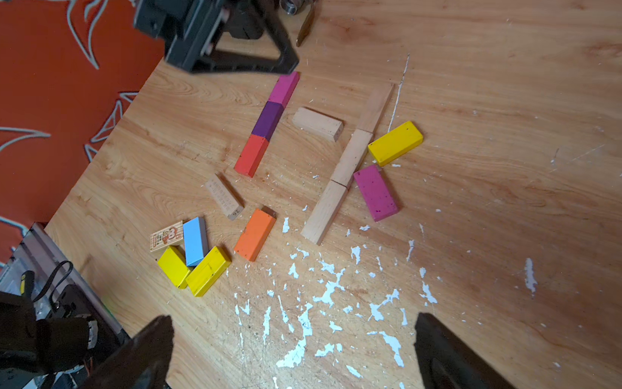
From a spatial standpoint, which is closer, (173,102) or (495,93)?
(495,93)

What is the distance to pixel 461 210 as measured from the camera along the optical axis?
0.950 ft

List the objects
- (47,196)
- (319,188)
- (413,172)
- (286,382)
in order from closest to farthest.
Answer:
(286,382)
(413,172)
(319,188)
(47,196)

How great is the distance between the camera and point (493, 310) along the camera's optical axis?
0.837 ft

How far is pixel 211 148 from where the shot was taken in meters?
0.428

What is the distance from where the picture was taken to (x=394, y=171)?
0.325 metres

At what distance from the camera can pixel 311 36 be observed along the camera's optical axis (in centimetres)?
44.9

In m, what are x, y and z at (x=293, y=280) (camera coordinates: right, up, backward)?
(-0.023, -0.098, -0.316)

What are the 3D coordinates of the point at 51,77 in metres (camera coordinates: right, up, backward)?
(-0.504, 0.211, -0.449)

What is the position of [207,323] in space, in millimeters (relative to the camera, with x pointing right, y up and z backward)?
(-136, -156, -327)

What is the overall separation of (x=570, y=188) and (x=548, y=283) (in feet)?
0.305

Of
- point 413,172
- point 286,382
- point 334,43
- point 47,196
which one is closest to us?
point 286,382

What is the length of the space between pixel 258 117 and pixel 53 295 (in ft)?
1.481

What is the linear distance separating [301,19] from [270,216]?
0.366 m

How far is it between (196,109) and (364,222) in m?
0.377

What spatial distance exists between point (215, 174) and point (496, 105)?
0.396 metres

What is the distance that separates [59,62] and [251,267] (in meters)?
0.542

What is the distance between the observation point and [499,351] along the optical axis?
0.245m

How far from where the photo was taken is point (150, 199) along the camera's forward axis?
16.90 inches

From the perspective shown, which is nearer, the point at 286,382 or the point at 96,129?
the point at 286,382

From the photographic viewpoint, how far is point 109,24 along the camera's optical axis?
0.500 m

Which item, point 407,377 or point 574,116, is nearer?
point 407,377

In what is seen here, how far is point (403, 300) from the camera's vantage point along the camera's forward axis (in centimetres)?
27.8
